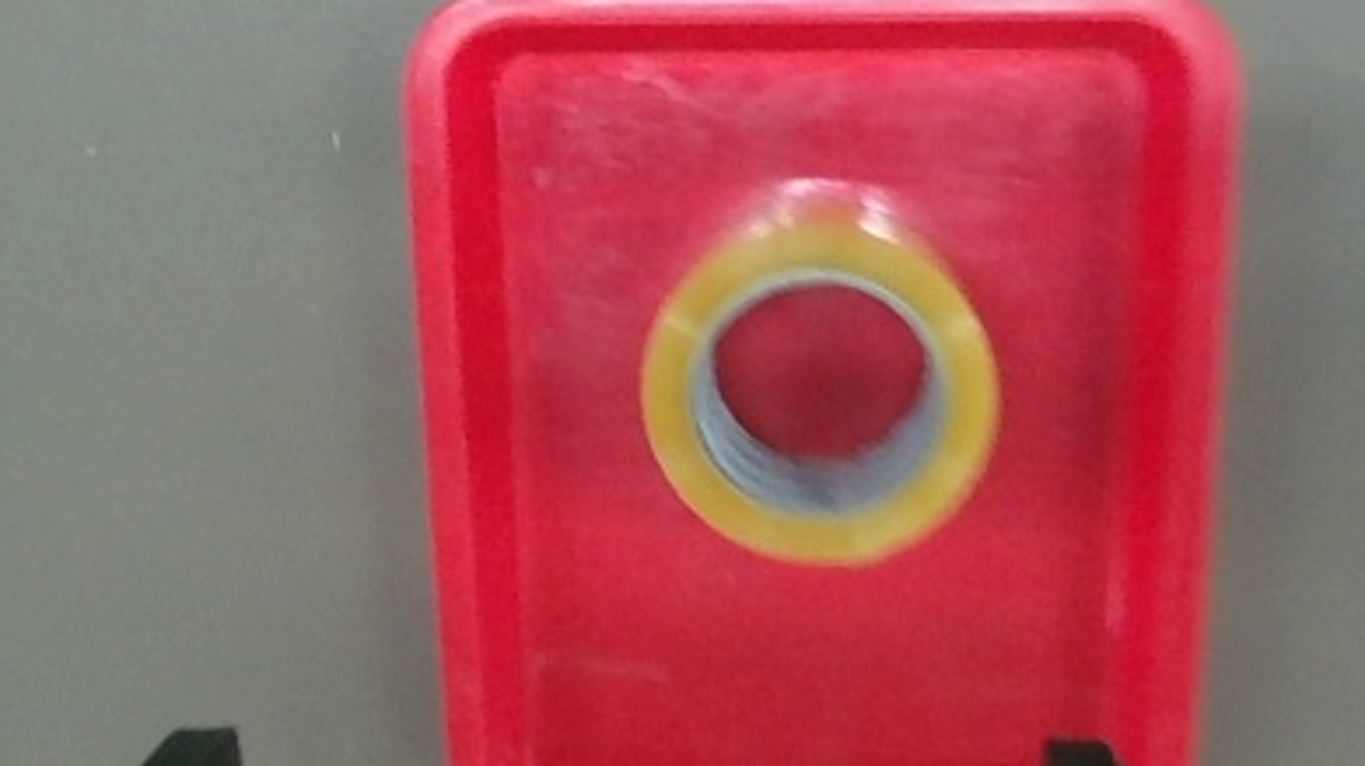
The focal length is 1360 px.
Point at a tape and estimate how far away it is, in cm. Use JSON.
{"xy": [824, 529], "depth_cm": 43.5}
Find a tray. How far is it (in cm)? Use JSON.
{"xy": [631, 204], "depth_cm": 47.1}
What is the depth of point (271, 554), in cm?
51.0
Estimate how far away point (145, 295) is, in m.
0.492
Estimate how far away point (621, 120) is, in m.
0.465
